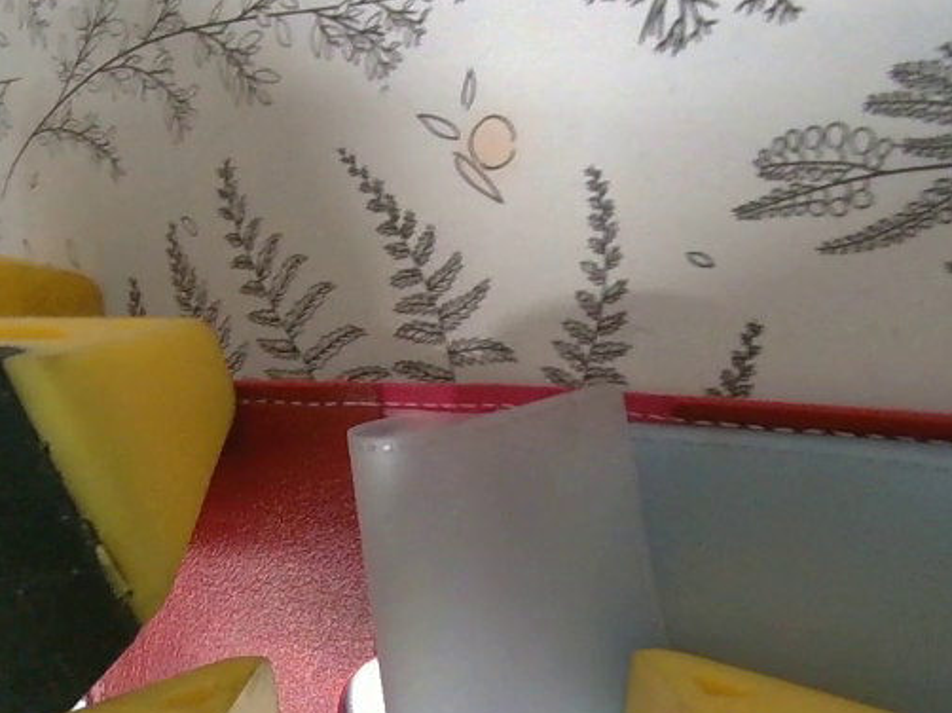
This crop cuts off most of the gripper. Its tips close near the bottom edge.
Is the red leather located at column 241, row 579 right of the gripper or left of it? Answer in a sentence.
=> The red leather located at column 241, row 579 lies to the gripper's left.
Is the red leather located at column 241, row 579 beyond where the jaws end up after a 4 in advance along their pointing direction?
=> nope
